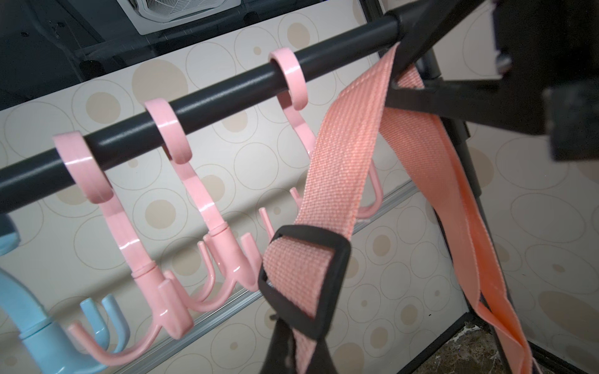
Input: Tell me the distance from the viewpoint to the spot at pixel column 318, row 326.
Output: 6.1 centimetres
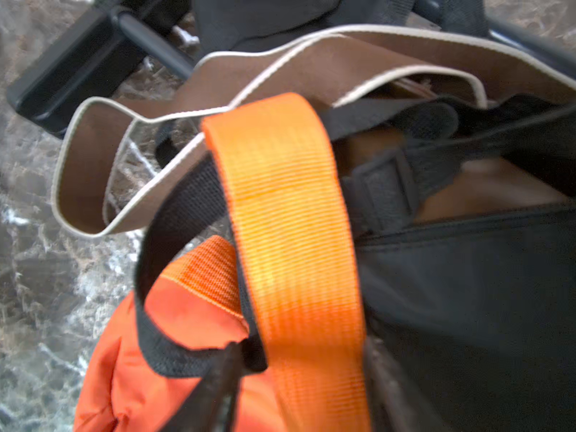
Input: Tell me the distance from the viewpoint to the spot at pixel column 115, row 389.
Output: 14.7 centimetres
